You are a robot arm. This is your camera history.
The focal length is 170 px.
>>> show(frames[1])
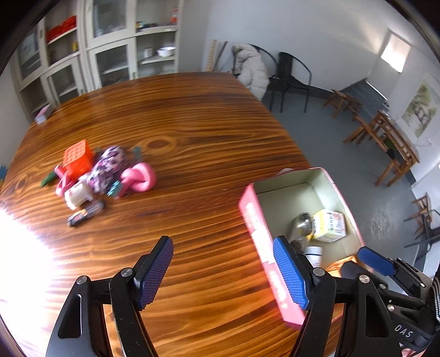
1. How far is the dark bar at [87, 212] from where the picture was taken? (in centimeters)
21.7
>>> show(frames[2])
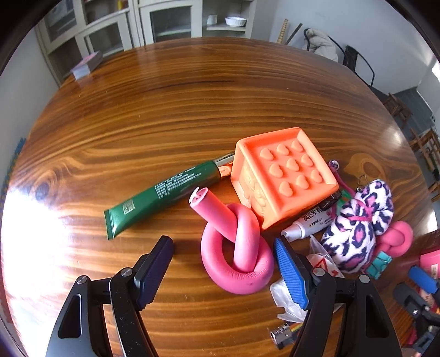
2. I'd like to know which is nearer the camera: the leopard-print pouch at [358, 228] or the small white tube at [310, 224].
leopard-print pouch
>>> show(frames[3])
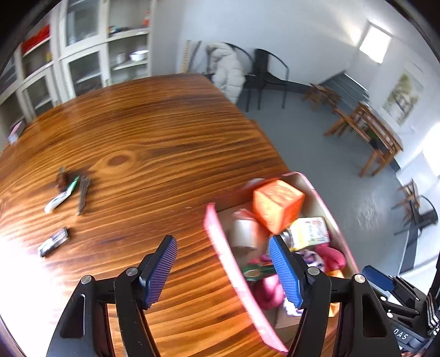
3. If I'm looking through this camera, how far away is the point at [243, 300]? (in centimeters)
18.9
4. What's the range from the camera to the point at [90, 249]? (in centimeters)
18.6
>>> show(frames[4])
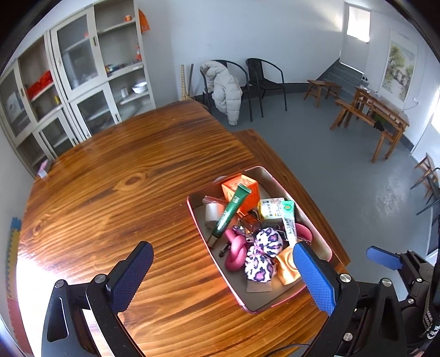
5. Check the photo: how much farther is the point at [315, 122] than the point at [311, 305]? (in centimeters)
178.7
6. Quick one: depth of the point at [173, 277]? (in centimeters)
27.4
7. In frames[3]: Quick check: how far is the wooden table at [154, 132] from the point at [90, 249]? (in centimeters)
27.0
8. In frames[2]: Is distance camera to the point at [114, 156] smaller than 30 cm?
yes
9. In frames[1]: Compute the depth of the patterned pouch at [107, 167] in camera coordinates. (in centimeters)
23.2
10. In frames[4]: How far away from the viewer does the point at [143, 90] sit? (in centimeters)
133.4
